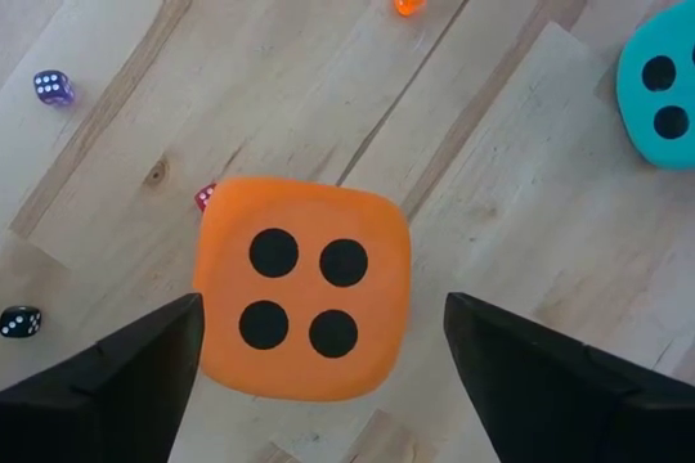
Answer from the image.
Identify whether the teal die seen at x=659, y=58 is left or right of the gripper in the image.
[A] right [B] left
[A]
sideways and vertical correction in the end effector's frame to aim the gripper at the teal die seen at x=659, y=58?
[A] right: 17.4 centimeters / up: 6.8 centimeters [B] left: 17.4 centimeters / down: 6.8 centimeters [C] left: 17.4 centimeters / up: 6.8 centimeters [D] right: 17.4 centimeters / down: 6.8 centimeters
[A]
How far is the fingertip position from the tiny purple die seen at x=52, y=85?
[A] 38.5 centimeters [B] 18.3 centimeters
[B]
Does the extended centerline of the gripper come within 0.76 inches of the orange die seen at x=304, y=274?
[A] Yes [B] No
[A]
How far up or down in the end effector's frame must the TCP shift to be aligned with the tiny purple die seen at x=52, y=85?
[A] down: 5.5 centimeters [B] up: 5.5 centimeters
[B]
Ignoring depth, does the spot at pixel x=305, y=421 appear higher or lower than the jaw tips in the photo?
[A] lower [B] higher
[A]
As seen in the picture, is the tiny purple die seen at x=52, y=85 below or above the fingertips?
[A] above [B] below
[A]
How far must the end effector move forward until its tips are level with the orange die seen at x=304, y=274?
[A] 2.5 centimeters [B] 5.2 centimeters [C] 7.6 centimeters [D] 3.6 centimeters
[D]
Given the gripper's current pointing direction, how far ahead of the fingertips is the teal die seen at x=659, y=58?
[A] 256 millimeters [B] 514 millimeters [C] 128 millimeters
[C]
